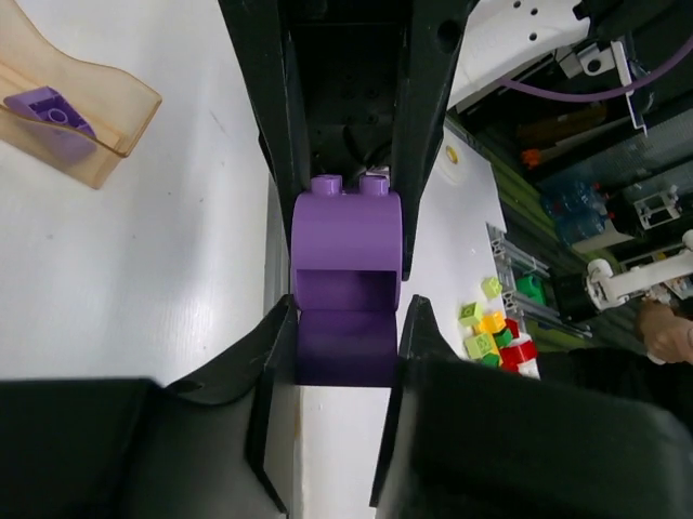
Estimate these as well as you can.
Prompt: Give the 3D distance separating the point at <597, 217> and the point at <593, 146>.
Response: 68.1 cm.

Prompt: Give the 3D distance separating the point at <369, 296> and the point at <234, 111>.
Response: 44.7 cm.

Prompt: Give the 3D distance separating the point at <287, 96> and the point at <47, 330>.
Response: 27.7 cm.

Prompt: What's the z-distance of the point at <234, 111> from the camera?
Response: 51.3 cm.

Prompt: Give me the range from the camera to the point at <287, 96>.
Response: 13.7 cm.

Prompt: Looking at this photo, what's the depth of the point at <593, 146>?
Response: 401.0 cm.

